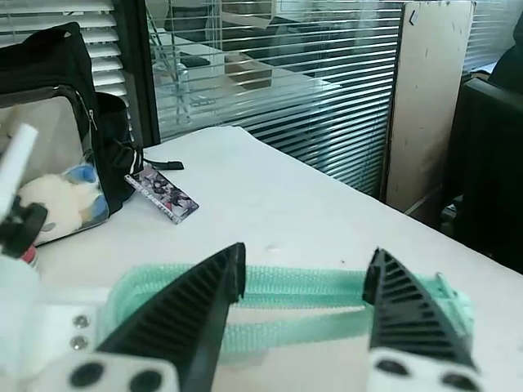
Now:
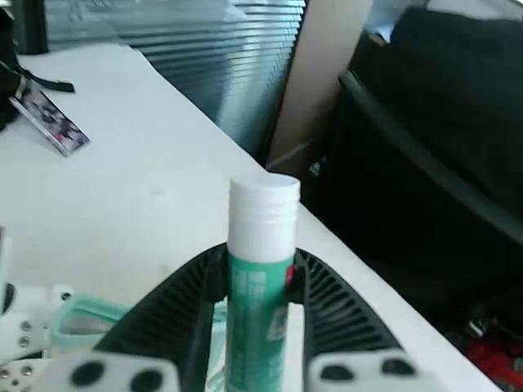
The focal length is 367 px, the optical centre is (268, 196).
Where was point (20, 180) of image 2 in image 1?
[133, 250]
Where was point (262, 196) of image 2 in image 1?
moved
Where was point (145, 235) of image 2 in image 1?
hidden
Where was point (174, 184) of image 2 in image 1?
[288, 236]
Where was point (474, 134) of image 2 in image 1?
out of view
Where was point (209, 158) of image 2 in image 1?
[323, 206]
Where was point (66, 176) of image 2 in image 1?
[178, 242]
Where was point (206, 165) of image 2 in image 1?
[320, 213]
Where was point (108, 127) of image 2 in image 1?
[215, 192]
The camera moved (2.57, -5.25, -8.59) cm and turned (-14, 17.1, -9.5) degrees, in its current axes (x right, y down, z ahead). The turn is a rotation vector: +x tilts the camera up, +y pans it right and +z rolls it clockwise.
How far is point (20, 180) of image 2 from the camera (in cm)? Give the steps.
Match in image 1: (133, 250)
Lens distortion: small
With the camera's turn undone = (133, 250) rotated by (14, -17.1, 9.5) degrees = (-13, 123)
Shift in y = 123 - 180 = -57 px
Pixels from centre = 123 - 196 = -73 px
Depth = (focal length * move down - pixels from centre * move ahead) / shift = (367 * (-5.25) - (-73) * (-8.59)) / (-57) = (-1926.75 - 627.07) / (-57) = -2553.82 / (-57) = 44.8 cm
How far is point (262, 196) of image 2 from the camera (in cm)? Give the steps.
Match in image 1: it moved, so can't triangulate
Depth ~ 11.9 cm
